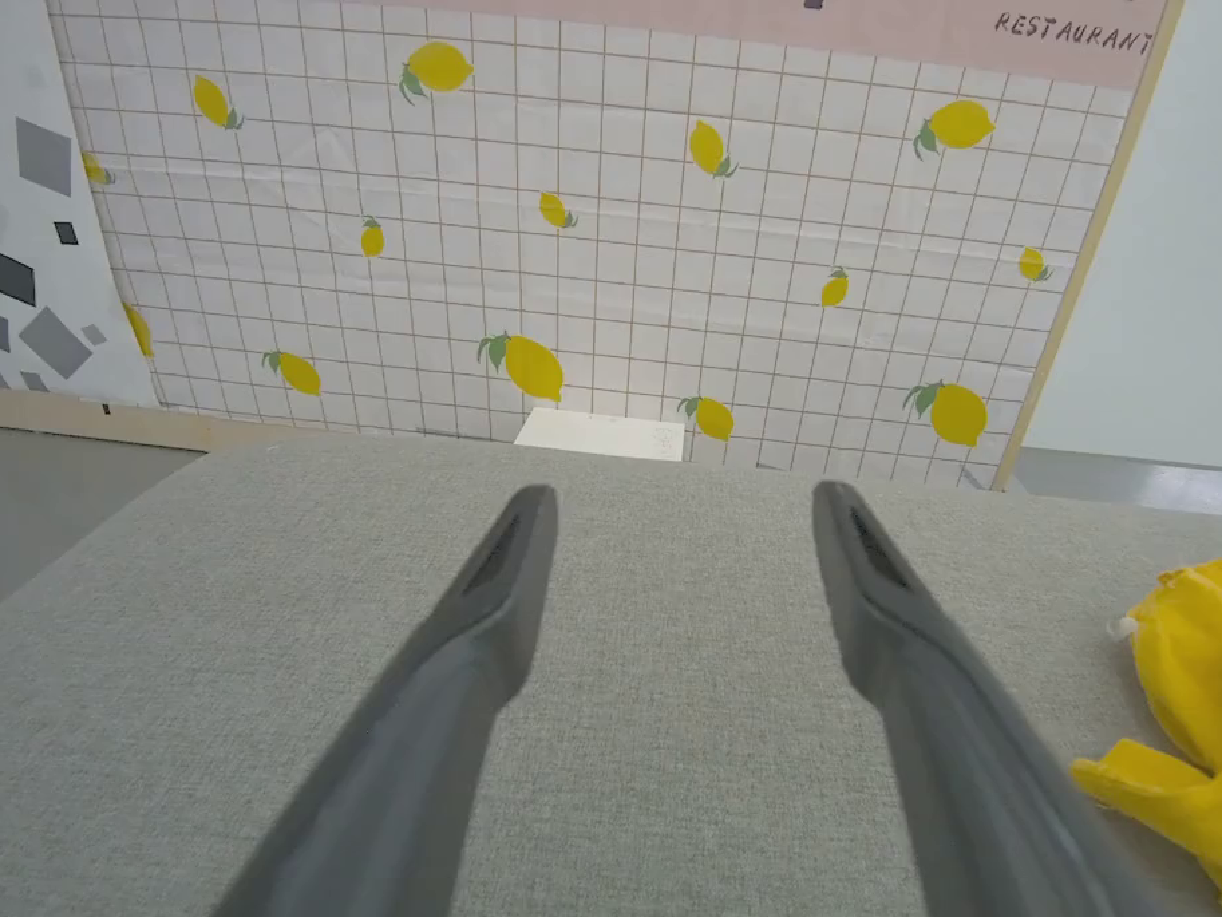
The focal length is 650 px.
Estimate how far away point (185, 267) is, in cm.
83.9
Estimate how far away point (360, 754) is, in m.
0.061
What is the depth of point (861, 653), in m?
0.081
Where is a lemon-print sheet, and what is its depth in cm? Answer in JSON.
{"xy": [467, 218], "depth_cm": 79.1}
